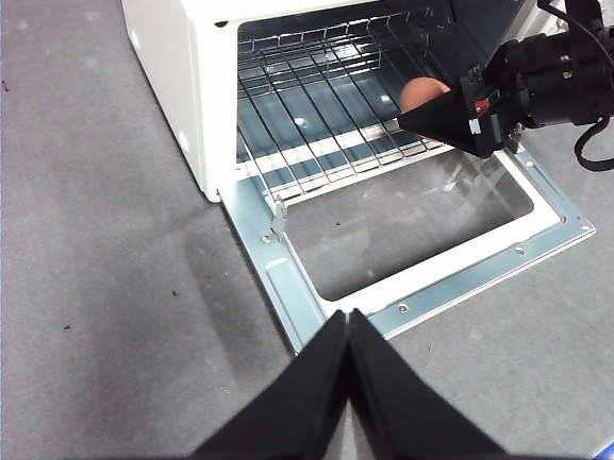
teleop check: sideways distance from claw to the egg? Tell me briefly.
Around 6.3 cm to the right.
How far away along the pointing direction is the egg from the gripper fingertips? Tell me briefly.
33.6 cm in the pointing direction.
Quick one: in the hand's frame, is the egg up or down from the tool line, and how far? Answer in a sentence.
Nudge it 1.6 cm up.
